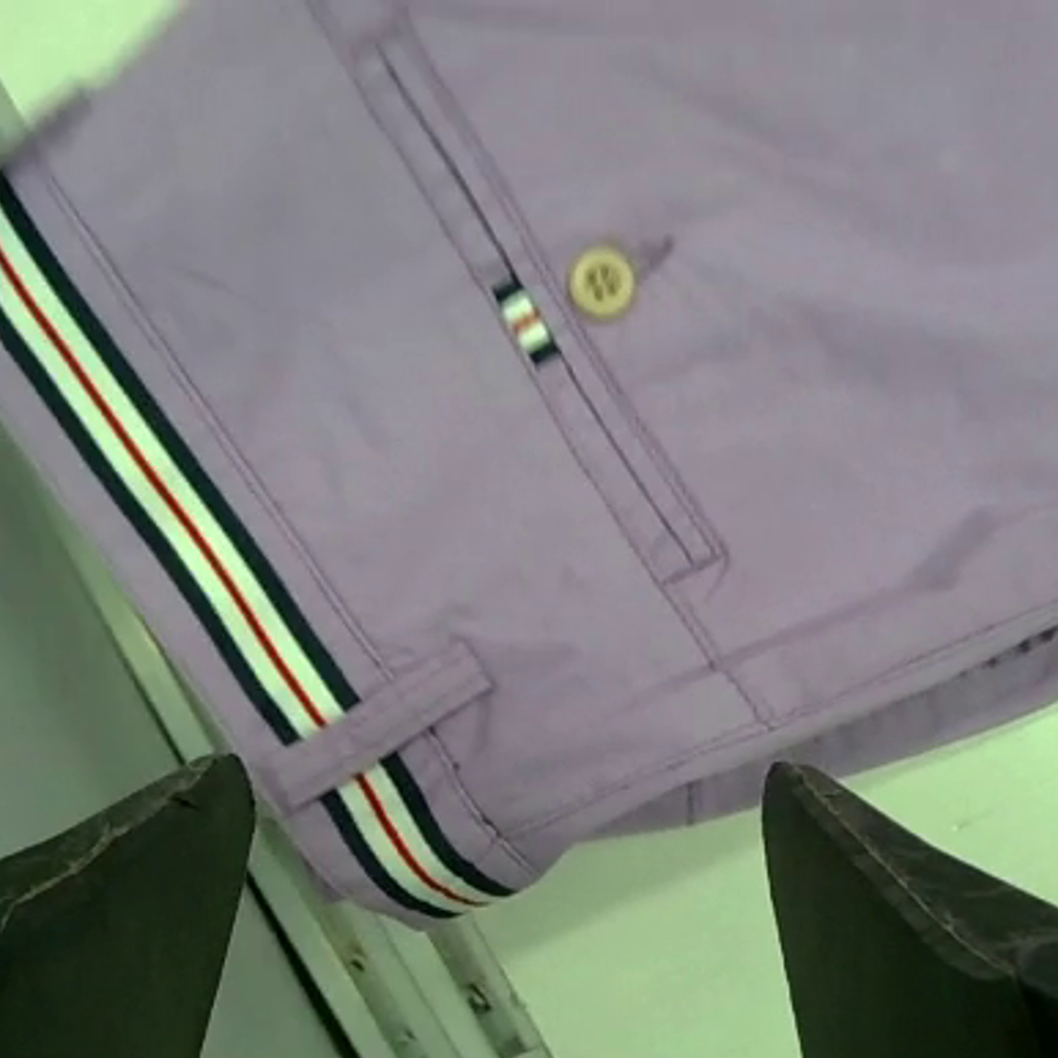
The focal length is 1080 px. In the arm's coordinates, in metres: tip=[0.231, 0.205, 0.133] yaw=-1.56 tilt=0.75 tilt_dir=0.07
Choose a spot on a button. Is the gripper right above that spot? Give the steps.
Button: at (604, 275)
Going straight down, the gripper lands at: (539, 696)
Error right in the picture ~ 0.012 m
Error up in the picture ~ 0.087 m
Picture right, in the arm's axes = (cos(yaw), sin(yaw)) = (cos(-1.56), sin(-1.56)) = (0.011, -1.000)
Picture up, in the arm's axes = (-sin(yaw), cos(yaw)) = (1.000, 0.011)
Move = error right * picture right + error up * picture up = 0.012 * (0.011, -1.000) + 0.087 * (1.000, 0.011) = (0.087, -0.011) m
Target = tip + move = (0.231, 0.205) + (0.087, -0.011) = (0.318, 0.194) m
Length of the move = sqrt(0.087**2 + (-0.011)**2) = 0.088 m
Lined up (within 0.02 m)? 0.088 >= 0.02, so no
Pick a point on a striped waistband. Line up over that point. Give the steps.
Striped waistband: at (154, 494)
Going straight down, the gripper lands at: (539, 696)
Error right in the picture ~ -0.079 m
Error up in the picture ~ 0.042 m
Picture right, in the arm's axes = (cos(yaw), sin(yaw)) = (cos(-1.56), sin(-1.56)) = (0.011, -1.000)
Picture up, in the arm's axes = (-sin(yaw), cos(yaw)) = (1.000, 0.011)
Move = error right * picture right + error up * picture up = -0.079 * (0.011, -1.000) + 0.042 * (1.000, 0.011) = (0.041, 0.079) m
Target = tip + move = (0.231, 0.205) + (0.041, 0.079) = (0.272, 0.284) m
Length of the move = sqrt(0.041**2 + 0.079**2) = 0.089 m
Already lined up (within 0.02 m)? 0.089 >= 0.02, so no
